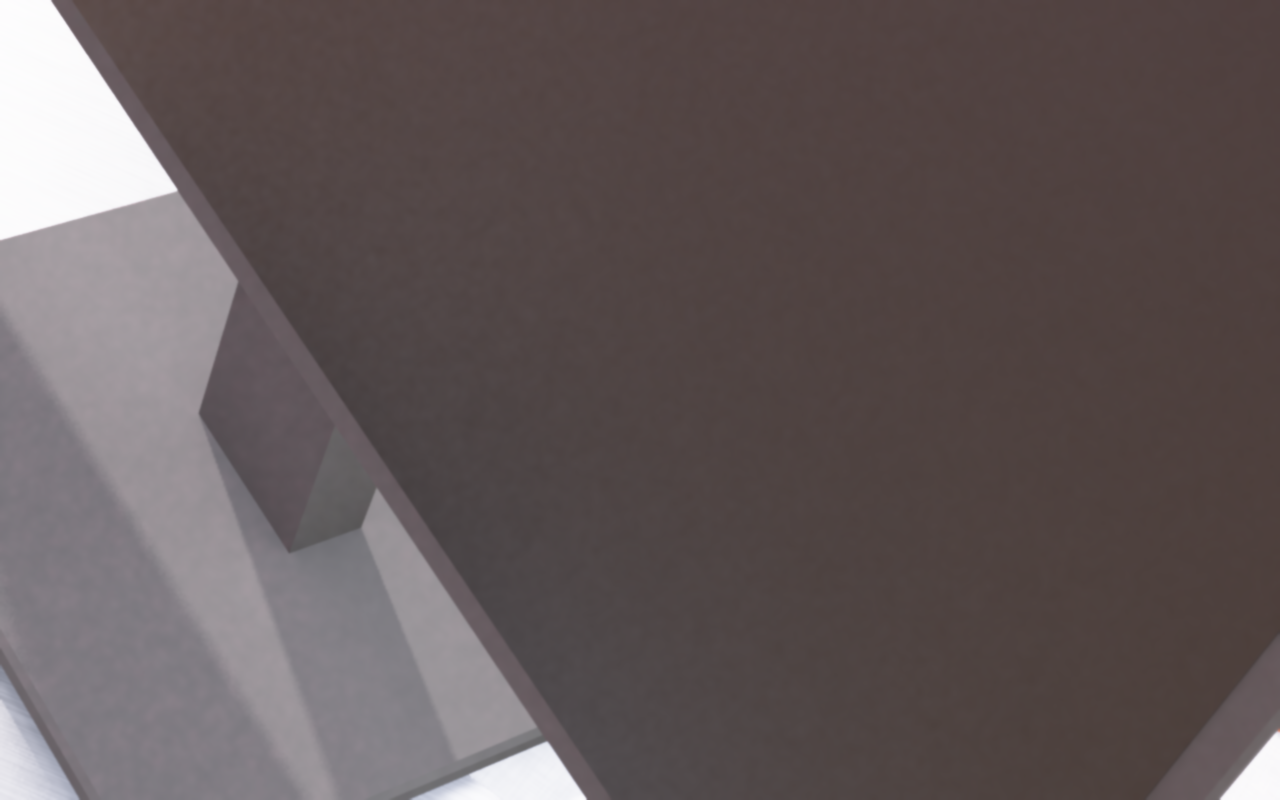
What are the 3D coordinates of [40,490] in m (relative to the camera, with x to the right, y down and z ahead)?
(-0.172, 0.026, 0.867)

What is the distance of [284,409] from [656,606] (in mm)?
186

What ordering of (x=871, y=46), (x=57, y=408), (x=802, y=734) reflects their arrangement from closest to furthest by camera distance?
(x=871, y=46)
(x=802, y=734)
(x=57, y=408)

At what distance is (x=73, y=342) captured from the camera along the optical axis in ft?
2.97

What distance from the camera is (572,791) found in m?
0.87

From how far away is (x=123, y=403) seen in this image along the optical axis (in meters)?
0.90

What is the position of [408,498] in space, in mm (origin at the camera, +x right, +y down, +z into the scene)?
(-61, 26, 791)

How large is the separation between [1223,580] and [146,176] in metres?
0.50

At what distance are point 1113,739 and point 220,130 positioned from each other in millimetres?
337

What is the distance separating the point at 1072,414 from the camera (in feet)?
1.88

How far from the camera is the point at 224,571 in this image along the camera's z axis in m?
0.87

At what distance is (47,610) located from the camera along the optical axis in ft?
2.76

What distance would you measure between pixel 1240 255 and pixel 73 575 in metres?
0.43

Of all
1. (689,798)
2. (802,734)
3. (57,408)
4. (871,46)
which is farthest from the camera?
(57,408)

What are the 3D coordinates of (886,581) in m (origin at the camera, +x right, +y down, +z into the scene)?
(0.052, 0.038, 0.635)

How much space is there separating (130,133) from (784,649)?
390mm

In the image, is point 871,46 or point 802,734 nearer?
point 871,46

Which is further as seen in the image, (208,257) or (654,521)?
(208,257)

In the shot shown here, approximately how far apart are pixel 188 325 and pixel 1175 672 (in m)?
0.43

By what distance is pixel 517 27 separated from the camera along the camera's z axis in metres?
0.69

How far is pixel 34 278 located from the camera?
3.002ft

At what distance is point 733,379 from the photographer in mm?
658

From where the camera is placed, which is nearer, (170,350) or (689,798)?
(689,798)
